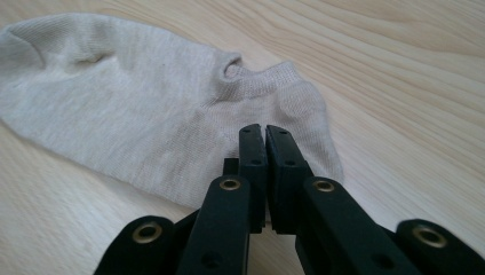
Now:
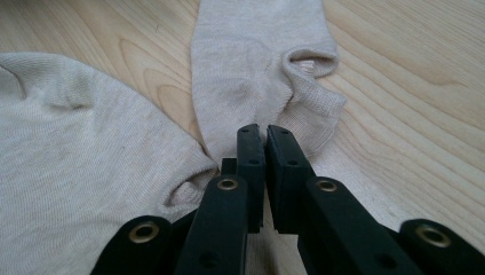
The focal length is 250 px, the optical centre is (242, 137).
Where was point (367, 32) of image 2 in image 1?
out of view
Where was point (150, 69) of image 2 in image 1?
out of view
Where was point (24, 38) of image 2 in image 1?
out of view
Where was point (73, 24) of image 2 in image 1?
out of view
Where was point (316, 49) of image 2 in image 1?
out of view
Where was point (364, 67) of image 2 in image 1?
out of view
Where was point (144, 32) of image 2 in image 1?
out of view
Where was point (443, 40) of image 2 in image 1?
out of view
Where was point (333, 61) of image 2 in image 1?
out of view
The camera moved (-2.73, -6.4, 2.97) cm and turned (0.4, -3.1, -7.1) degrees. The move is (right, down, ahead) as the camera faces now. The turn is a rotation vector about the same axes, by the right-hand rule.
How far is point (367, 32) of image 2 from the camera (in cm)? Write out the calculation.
Same point in image 1: out of view, so can't triangulate
Estimated depth: about 15.6 cm
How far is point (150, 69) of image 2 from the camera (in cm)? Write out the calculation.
Same point in image 1: out of view, so can't triangulate
Estimated depth: about 14.1 cm
